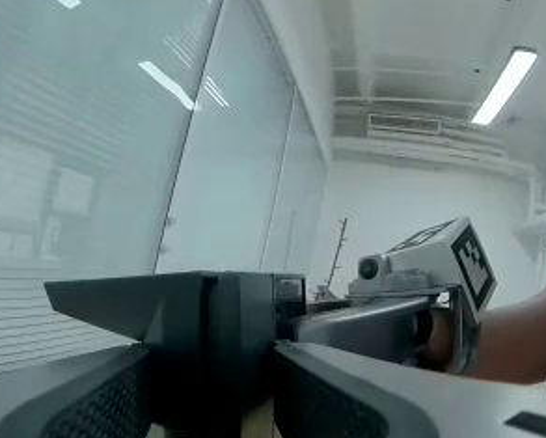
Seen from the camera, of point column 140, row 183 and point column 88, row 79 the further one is point column 140, row 183.
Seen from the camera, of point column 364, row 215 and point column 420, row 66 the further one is point column 364, row 215.
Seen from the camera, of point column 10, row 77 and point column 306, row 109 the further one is point column 306, row 109.
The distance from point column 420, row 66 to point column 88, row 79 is 352.3 cm.
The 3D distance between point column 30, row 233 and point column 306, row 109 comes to 229.9 cm.
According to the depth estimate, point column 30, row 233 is 45.4 cm from the camera.
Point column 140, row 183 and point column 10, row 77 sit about 44.4 cm from each other.
